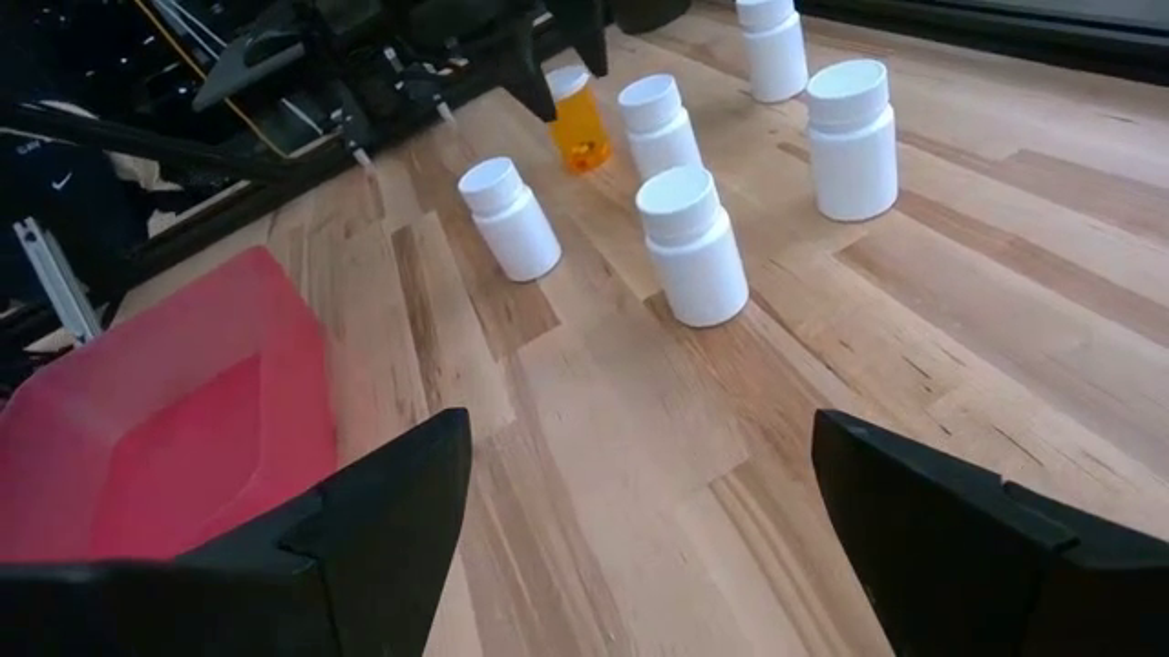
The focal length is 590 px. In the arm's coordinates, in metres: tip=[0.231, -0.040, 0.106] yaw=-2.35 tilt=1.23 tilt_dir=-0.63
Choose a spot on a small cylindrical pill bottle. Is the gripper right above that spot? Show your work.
Small cylindrical pill bottle: at (691, 245)
Going straight down, the gripper lands at: (779, 656)
Gap right in the image: about 0.006 m (measured parallel to the ground, though from here the point appears left of the landing spot)
Gap up in the image: about 0.152 m
Image right, in the arm's axes = (cos(yaw), sin(yaw)) = (cos(-2.35), sin(-2.35)) = (-0.703, -0.711)
Image up, in the arm's axes = (-sin(yaw), cos(yaw)) = (0.711, -0.703)
Move = gap right * image right + gap up * image up = 0.006 * (-0.703, -0.711) + 0.152 * (0.711, -0.703) = (0.104, -0.111) m
New position = tip + move = (0.231, -0.040) + (0.104, -0.111) = (0.335, -0.151) m
Distance to move = sqrt(0.104^2 + (-0.111)^2) = 0.152 m
Lined up (within 0.02 m)? 0.152 >= 0.02, so no
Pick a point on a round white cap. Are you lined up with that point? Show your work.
Round white cap: at (647, 99)
Going straight down, the gripper lands at: (779, 656)
Gap right in the image: about 0.001 m
Gap up in the image: about 0.274 m
Image right, in the arm's axes = (cos(yaw), sin(yaw)) = (cos(-2.35), sin(-2.35)) = (-0.703, -0.711)
Image up, in the arm's axes = (-sin(yaw), cos(yaw)) = (0.711, -0.703)
Move = gap right * image right + gap up * image up = 0.001 * (-0.703, -0.711) + 0.274 * (0.711, -0.703) = (0.194, -0.193) m
New position = tip + move = (0.231, -0.040) + (0.194, -0.193) = (0.425, -0.233) m
Distance to move = sqrt(0.194^2 + (-0.193)^2) = 0.274 m
Lined up (within 0.02 m)? 0.274 >= 0.02, so no
